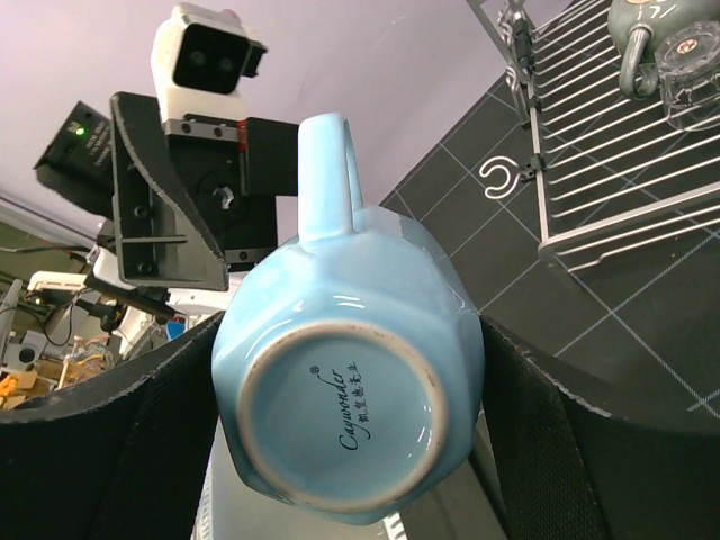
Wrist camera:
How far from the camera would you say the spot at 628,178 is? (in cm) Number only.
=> 46.7
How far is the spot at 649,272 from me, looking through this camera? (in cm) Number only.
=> 41.0
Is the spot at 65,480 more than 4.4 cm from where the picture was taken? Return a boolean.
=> true
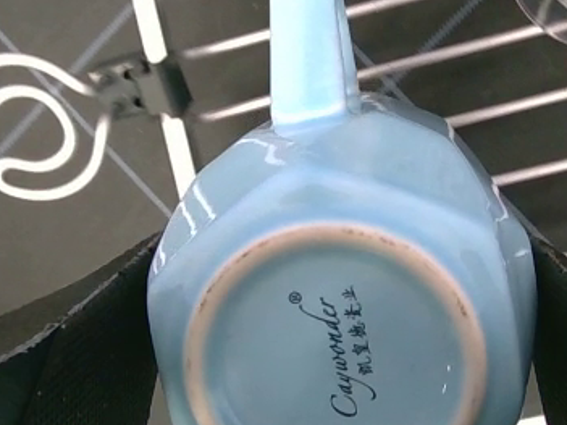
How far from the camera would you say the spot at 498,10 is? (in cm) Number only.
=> 24.4
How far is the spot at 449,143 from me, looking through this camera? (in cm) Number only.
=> 12.0
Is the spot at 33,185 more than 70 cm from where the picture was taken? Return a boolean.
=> false
